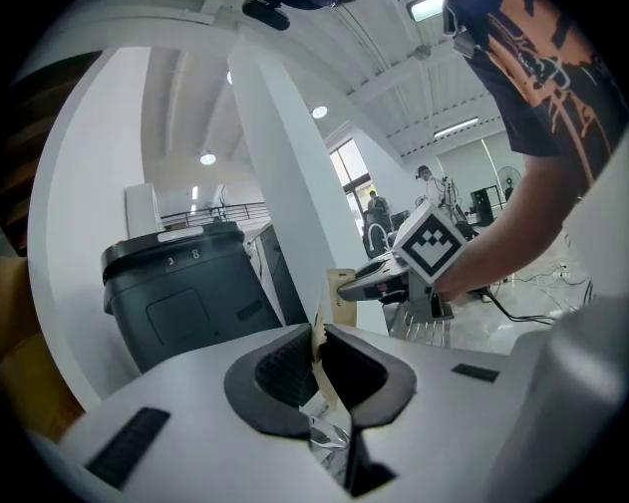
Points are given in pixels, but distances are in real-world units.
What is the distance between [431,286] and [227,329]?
53.8cm

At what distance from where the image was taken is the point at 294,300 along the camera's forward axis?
82.3 centimetres

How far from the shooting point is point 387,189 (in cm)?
473.2

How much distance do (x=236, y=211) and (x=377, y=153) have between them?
18.353 feet

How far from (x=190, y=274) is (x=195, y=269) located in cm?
2.2

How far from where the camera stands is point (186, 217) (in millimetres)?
4504

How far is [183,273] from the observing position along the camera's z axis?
36.1cm

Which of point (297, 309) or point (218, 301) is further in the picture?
point (297, 309)

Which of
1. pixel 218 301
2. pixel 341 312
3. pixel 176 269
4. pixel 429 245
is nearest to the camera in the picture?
pixel 429 245

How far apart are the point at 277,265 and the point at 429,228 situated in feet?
2.632

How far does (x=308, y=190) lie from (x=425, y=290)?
14.48 inches

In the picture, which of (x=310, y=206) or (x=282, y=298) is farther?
(x=282, y=298)

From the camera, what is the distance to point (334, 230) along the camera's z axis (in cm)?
44.7

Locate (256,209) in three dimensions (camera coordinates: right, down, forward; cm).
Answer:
(-233.2, -169.2, 571.3)

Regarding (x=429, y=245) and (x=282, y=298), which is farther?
(x=282, y=298)

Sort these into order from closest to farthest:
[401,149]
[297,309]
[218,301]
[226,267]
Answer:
[218,301] < [226,267] < [297,309] < [401,149]

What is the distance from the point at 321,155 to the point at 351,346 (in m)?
0.570

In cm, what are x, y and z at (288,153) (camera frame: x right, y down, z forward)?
(-8.0, -30.4, 41.4)

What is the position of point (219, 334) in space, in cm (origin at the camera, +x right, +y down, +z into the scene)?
(-29.5, 25.9, 38.9)

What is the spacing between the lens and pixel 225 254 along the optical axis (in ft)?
1.615

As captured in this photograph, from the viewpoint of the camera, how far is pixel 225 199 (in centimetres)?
501.2

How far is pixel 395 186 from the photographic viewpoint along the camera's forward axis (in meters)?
4.531

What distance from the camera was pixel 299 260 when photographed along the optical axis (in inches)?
20.89
